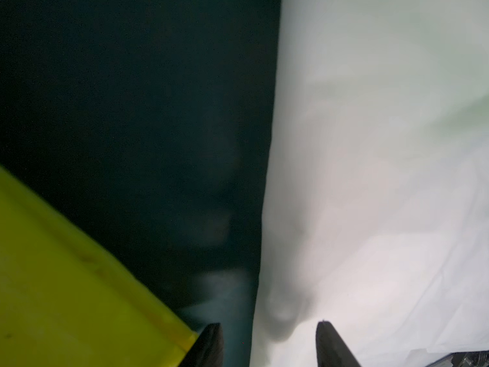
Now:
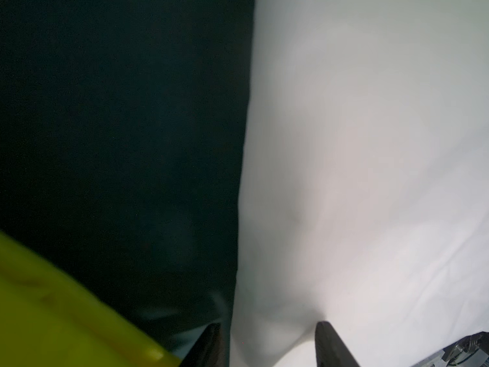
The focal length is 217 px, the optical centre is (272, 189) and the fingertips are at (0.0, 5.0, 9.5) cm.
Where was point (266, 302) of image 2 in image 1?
[278, 295]
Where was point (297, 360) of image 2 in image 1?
[303, 351]
